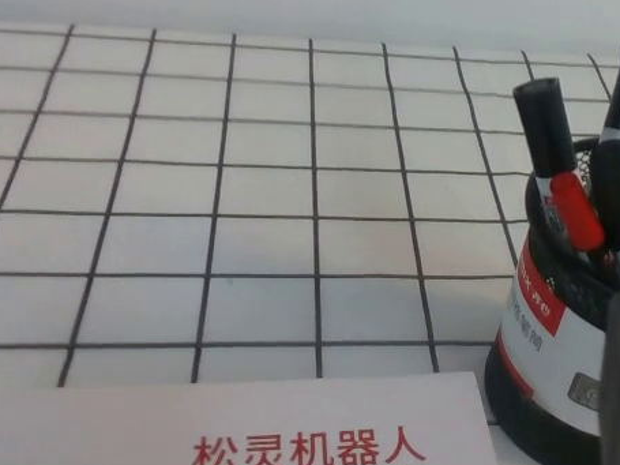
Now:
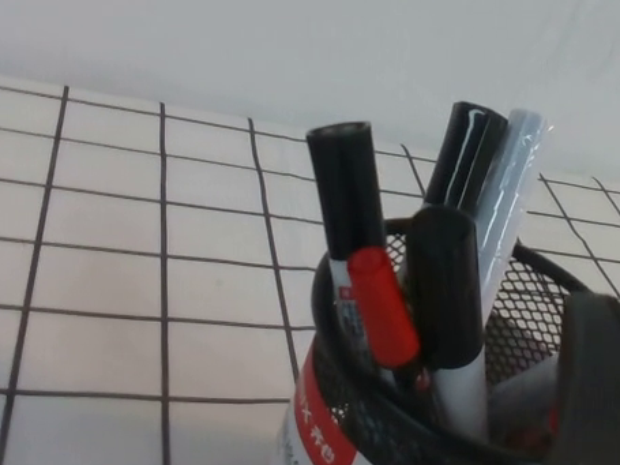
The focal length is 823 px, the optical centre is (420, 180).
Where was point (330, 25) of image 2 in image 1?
out of view
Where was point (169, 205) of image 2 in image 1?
[401, 130]
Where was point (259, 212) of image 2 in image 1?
[471, 129]
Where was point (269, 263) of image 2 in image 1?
[483, 171]
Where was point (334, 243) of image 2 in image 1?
[538, 166]
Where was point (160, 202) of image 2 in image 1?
[394, 128]
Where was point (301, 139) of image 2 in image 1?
[499, 60]
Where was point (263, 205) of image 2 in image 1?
[473, 123]
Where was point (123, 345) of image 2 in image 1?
[386, 241]
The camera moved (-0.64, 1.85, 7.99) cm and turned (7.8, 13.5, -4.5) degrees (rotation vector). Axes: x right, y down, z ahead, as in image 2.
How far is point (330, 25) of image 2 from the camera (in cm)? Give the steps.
Same point in image 1: out of view, so can't triangulate
Depth by eye ≈ 46.5 cm
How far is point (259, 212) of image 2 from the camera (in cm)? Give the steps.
Same point in image 1: (471, 129)
Lens distortion: small
Corrected for the turn = (471, 129) rotated by (-7.8, -13.5, 4.5) degrees = (275, 238)
Shift in y = 238 − 212 = 26 px
Pixels from centre = 238 − 180 = 58 px
Depth = (focal length × move down − pixels from centre × move ahead) ÷ shift = (823 × 1.85 − 58 × 7.99) ÷ 26 = (1522.55 − 463.42) ÷ 26 = 1059.13 ÷ 26 = 40.7 cm
